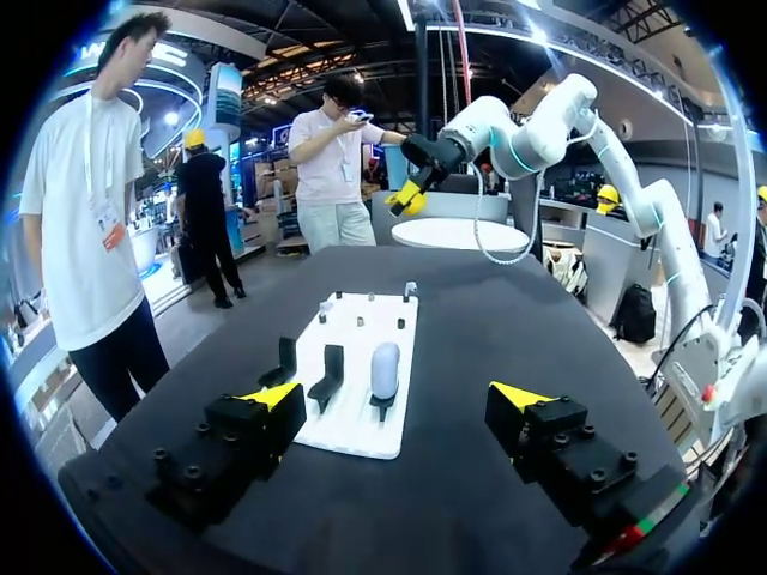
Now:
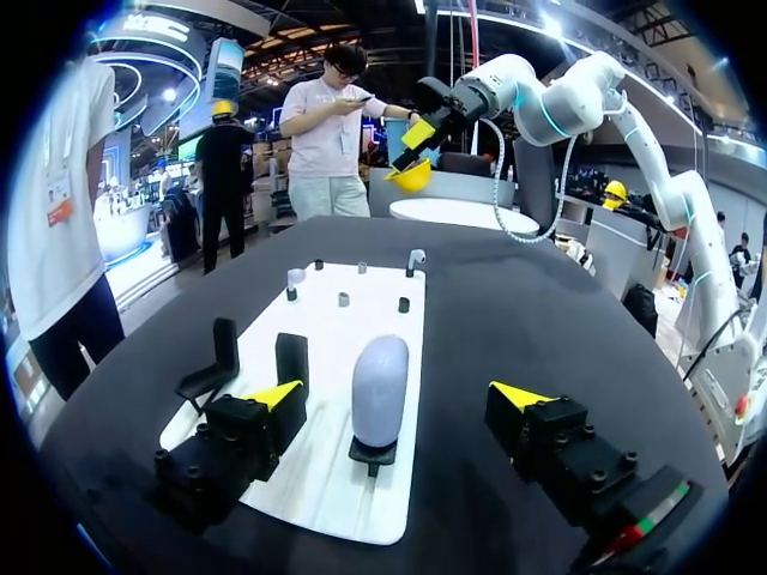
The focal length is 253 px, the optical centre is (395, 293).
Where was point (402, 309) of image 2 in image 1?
[399, 326]
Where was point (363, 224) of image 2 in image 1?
[370, 255]
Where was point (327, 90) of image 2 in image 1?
[328, 121]
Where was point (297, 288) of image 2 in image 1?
[327, 314]
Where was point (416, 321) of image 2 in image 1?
[409, 334]
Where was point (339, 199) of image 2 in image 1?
[345, 224]
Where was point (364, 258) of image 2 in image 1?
[372, 287]
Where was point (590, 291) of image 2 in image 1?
[556, 302]
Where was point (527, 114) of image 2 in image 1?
[500, 154]
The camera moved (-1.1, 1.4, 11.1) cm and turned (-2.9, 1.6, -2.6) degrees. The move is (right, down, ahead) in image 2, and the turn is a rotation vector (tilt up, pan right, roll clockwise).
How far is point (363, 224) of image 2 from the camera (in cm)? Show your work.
In image 1: (370, 255)
Lens distortion: small
With the camera's turn undone = (370, 255) rotated by (2.9, -1.6, 2.6) degrees = (365, 240)
Shift in y = 240 - 224 = 16 px
Pixels from centre = 240 - 293 = -53 px
Depth = (focal length * move down - pixels from centre * move ahead) / shift = (253 * 1.4 - (-53) * 11.1) / 16 = (354.2 - (-588.3)) / 16 = 942.5 / 16 = 58.9 cm
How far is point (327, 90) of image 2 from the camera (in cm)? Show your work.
In image 1: (328, 121)
Lens distortion: too large to triangulate
Estimated depth: about 86.8 cm
